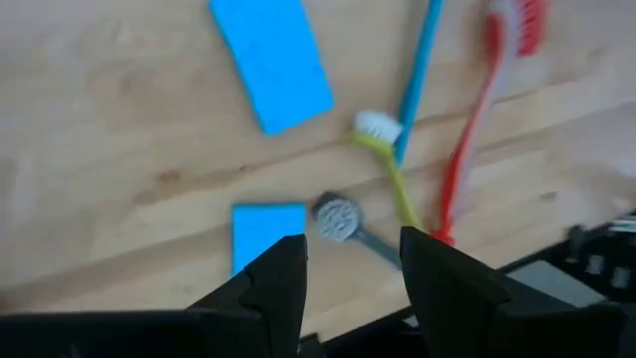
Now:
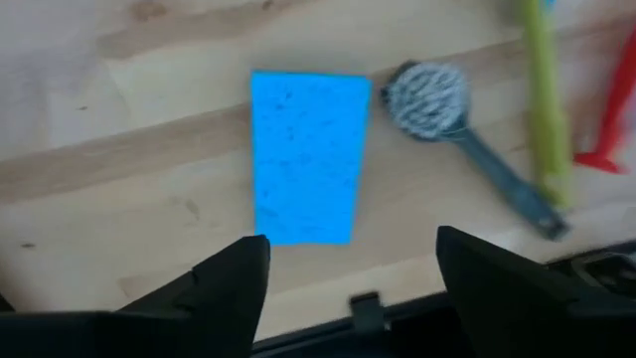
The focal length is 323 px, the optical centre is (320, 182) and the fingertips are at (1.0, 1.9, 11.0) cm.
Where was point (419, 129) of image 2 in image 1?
[334, 237]
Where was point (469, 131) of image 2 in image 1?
[364, 230]
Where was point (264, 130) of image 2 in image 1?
[241, 239]
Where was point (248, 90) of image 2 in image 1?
[230, 214]
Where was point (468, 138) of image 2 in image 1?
[364, 234]
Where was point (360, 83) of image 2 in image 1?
[299, 207]
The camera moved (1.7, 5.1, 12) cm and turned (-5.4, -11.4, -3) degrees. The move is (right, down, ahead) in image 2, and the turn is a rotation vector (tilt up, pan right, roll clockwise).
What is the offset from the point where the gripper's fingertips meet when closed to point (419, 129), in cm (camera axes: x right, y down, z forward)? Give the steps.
Same point in image 1: (334, 237)
Lens distortion: small
Corrected for the turn = (334, 237) rotated by (5.4, 11.4, 3) degrees = (397, 209)
Shift in y = 209 - 129 = 80 px
Pixels from centre = 209 - 182 = 27 px
Depth = (focal length * move down - pixels from centre * move ahead) / shift = (323 * 5.1 - 27 * 12) / 80 = (1647.3 - 324) / 80 = 1323.3 / 80 = 16.5 cm
Right of the camera = (x - centre x) * depth / focal length = (419 - 320) * 16.5 / 323 = 5.1 cm
Down from the camera = (y - centre y) * depth / focal length = (129 - 182) * 16.5 / 323 = -2.7 cm
From the fingertips = (right, down, depth) - fingertips = (5.1, -2.7, 16.5) - (1.0, 1.9, 11.0) = (4.1, -4.6, 5.5) cm
If I closed now, would that point be between the fingertips? no
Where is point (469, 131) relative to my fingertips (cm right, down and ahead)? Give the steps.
Same point in image 1: (364, 230)
Lens distortion: small
Corrected for the turn = (364, 230) rotated by (5.4, 11.4, 3) degrees = (429, 205)
Shift in y = 205 - 131 = 74 px
Pixels from centre = 205 - 182 = 23 px
Depth = (focal length * move down - pixels from centre * move ahead) / shift = (323 * 5.1 - 23 * 12) / 74 = (1647.3 - 276) / 74 = 1371.3 / 74 = 18.5 cm
Right of the camera = (x - centre x) * depth / focal length = (469 - 320) * 18.5 / 323 = 8.5 cm
Down from the camera = (y - centre y) * depth / focal length = (131 - 182) * 18.5 / 323 = -2.9 cm
From the fingertips = (right, down, depth) - fingertips = (8.5, -2.9, 18.5) - (1.0, 1.9, 11.0) = (7.5, -4.8, 7.5) cm
If I closed now, would that point be between the fingertips? no
